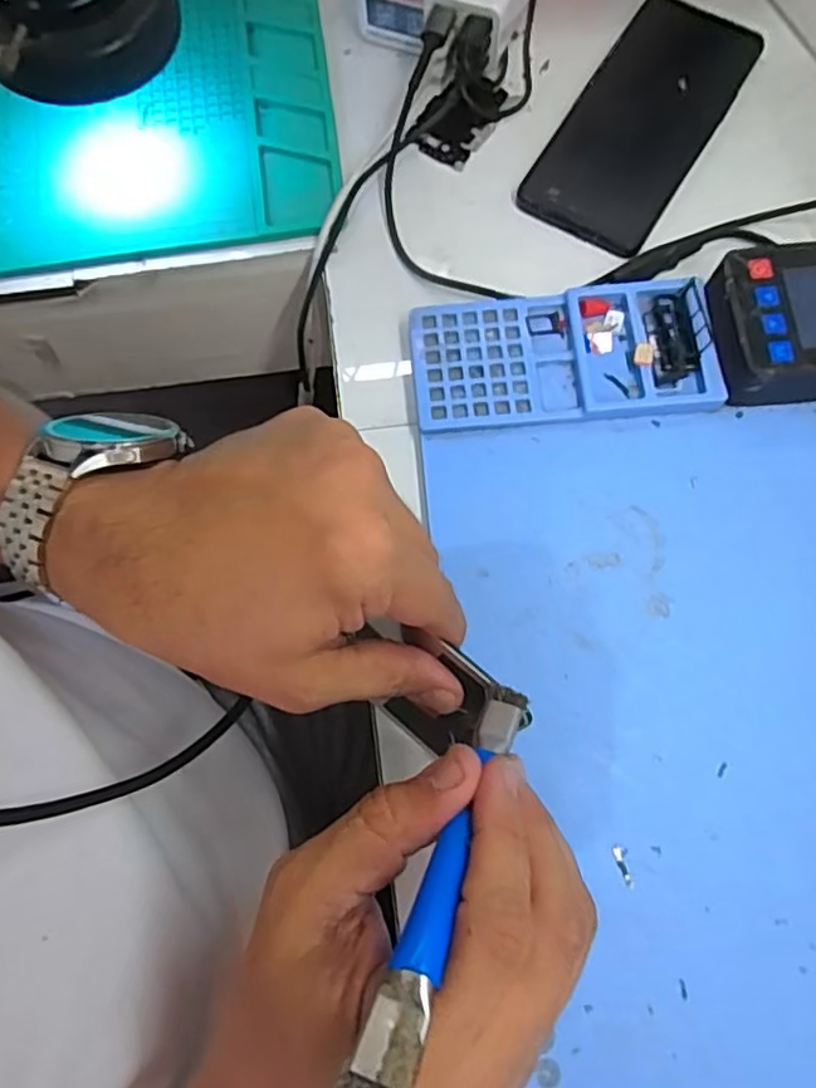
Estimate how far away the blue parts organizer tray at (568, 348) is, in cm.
36.2
